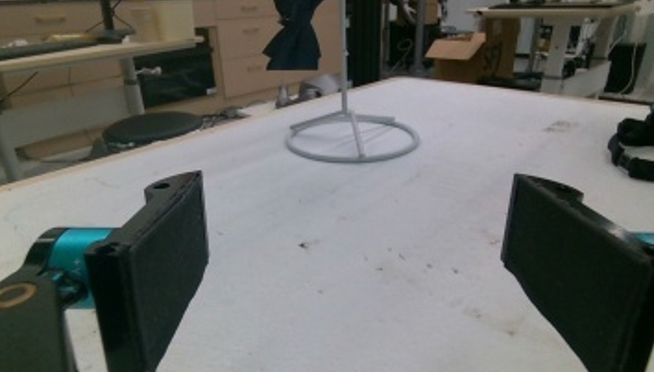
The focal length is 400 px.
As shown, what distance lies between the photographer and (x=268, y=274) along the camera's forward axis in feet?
0.724

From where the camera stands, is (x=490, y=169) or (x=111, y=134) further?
(x=111, y=134)

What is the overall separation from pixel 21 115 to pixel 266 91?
1.840 meters

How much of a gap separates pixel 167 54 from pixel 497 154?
2653 millimetres

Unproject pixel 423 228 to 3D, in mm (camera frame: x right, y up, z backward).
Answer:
(62, -27, -260)

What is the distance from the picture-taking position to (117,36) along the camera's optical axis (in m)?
1.522

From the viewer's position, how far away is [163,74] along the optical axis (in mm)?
2606

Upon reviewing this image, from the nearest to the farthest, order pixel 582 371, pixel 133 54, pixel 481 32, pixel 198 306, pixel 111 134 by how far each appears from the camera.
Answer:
pixel 582 371 → pixel 198 306 → pixel 111 134 → pixel 133 54 → pixel 481 32

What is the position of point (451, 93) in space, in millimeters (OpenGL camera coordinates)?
(184, 137, -594)

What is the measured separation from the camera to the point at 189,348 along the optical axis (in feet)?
0.574

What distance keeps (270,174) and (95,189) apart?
145 mm

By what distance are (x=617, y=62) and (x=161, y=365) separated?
340.5cm

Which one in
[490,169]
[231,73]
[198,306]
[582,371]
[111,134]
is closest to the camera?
[582,371]

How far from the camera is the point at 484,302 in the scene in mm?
198

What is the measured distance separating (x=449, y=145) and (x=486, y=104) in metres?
0.182

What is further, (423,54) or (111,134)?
(423,54)

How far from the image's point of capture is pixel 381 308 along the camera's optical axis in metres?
0.197

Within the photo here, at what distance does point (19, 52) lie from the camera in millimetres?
1198

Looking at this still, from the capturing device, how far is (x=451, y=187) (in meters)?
0.313

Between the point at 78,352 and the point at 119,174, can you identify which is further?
the point at 119,174

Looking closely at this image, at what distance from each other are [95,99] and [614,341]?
204.8 centimetres

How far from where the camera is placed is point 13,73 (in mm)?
1103

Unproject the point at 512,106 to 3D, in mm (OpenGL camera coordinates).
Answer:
(241, 103, -523)
